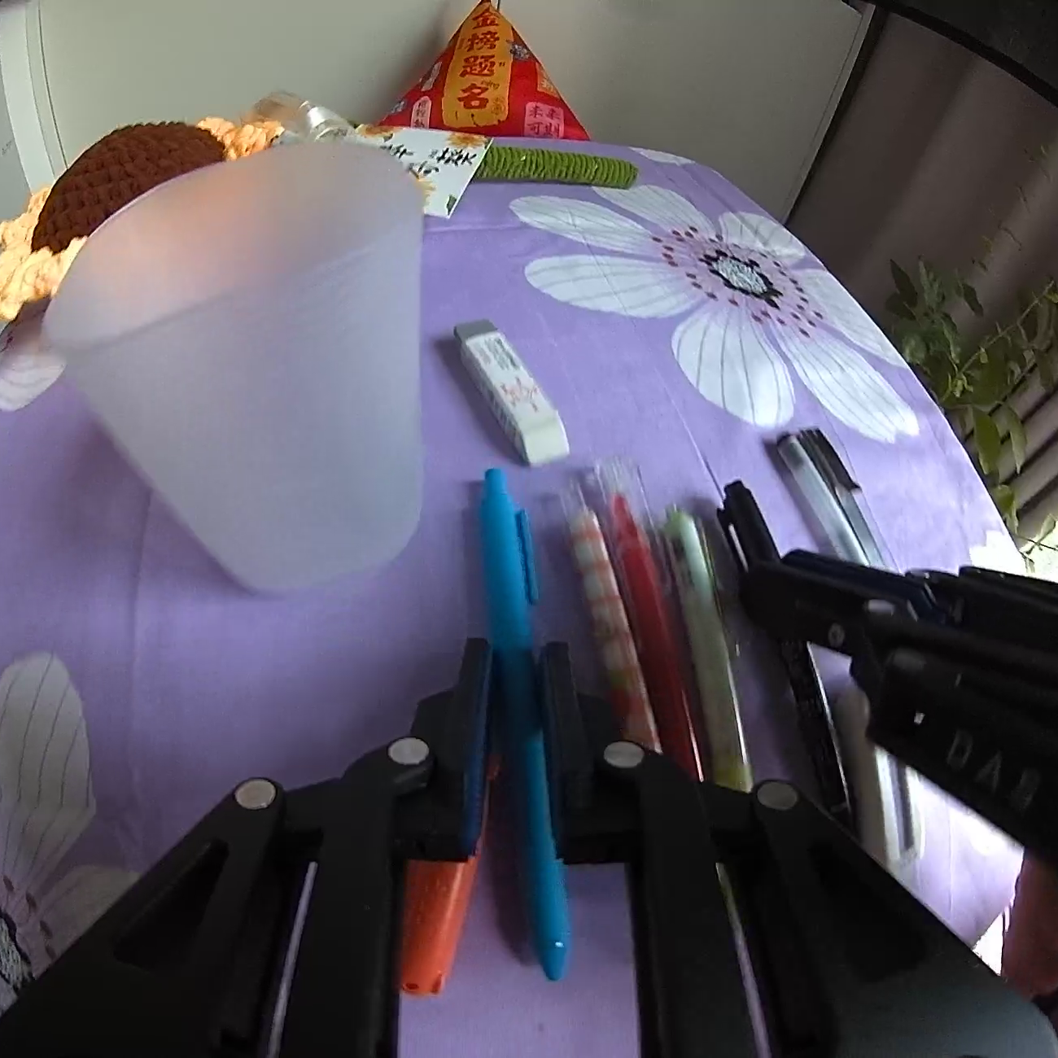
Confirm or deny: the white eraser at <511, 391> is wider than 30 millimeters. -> No.
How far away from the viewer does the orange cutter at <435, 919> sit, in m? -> 0.087 meters.
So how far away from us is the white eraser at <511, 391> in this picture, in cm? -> 16.2 centimeters.
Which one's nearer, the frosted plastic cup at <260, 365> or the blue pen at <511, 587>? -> The frosted plastic cup.
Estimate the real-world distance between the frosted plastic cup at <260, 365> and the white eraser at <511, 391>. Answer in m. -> 0.108 meters.
